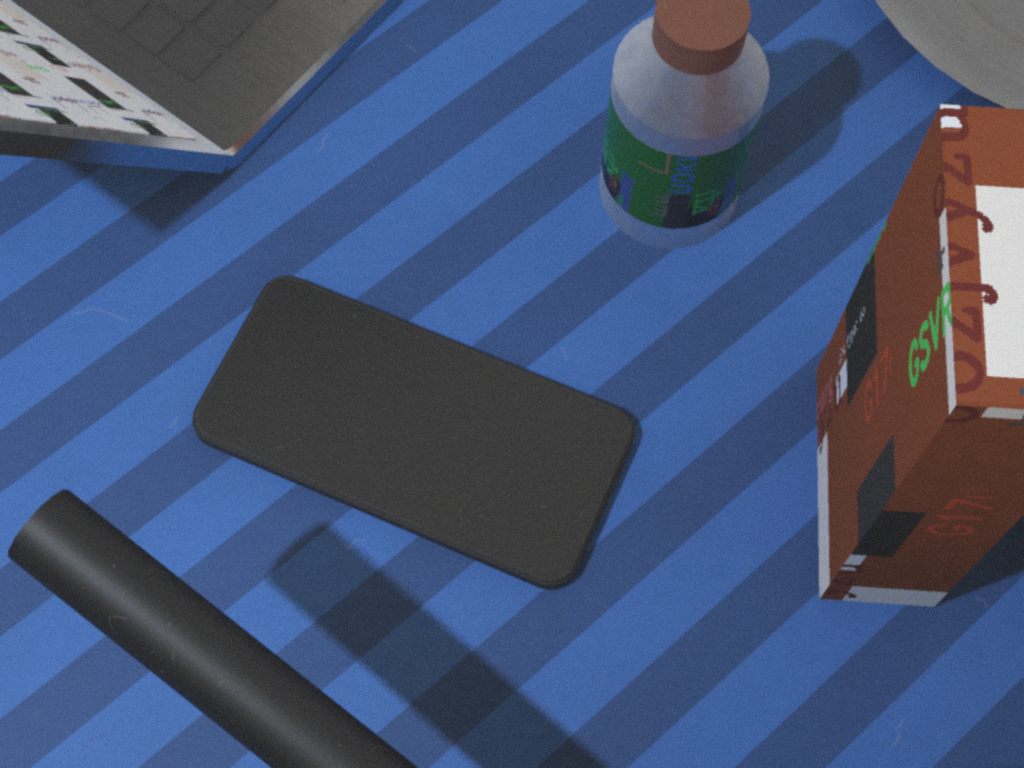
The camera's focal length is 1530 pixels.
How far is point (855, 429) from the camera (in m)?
0.475
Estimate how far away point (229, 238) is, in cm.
57.0
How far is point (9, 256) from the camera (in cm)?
56.6
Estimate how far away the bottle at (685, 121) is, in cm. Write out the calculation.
Real span: about 5.0 cm
Opposite edges: (608, 112), (756, 130)
Span in pixels = sqrt((756 - 608)^2 + (130 - 112)^2) = 149 px
Depth = focal length * real span / span in pixels = 1530 * 5.0 / 149 = 51.3 cm
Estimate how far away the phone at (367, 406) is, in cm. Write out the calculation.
Real span: about 14.4 cm
Opposite edges: (229, 347), (604, 508)
Span in pixels = sqrt((604 - 229)^2 + (508 - 347)^2) = 408 px
Depth = focal length * real span / span in pixels = 1530 * 14.4 / 408 = 54.0 cm
